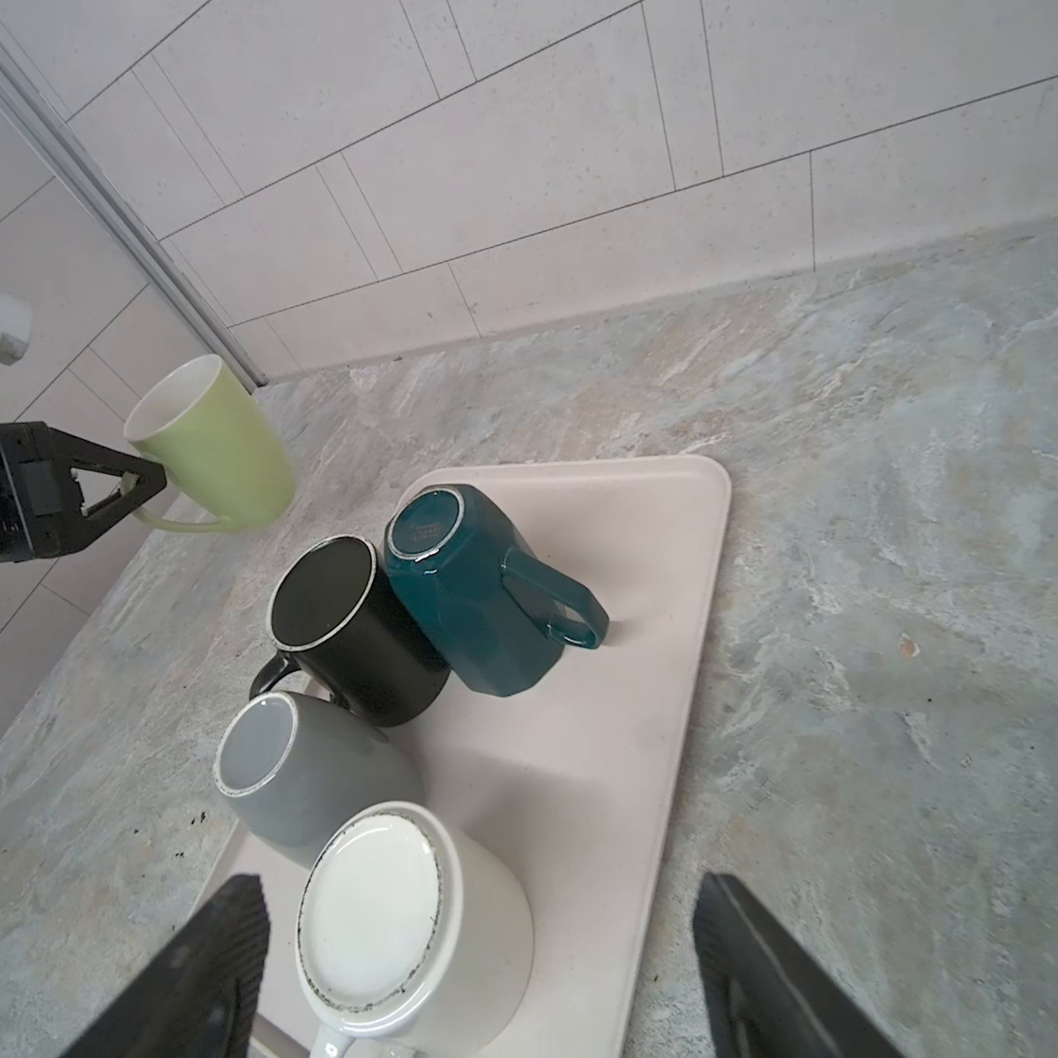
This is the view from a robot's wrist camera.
Which side should I shove the black mug seen at <344, 633> from, left or right, so it slides out of the frame across the closer side edge?
=> right
An instruction says 'move ___ from the white mug seen at <414, 938> to reach the green mug seen at <197, 428>' in the camera's view. Which word would make it wrong, right or left?
=> right
After mirroring the image top-to-bottom, is the grey mug seen at <303, 765> on the right or left side?
=> left
Sorting detections by x descending, would the grey mug seen at <303, 765> come before or after an object sitting exactly at the image centre?
=> after
If this photo were mirrored by mistake, on which side of the white mug seen at <414, 938> would the green mug seen at <197, 428> appear, right or left?
=> right
If depth keying removed only the more distant of the white mug seen at <414, 938> and the green mug seen at <197, 428>, would the green mug seen at <197, 428> stay in the picture?
=> no
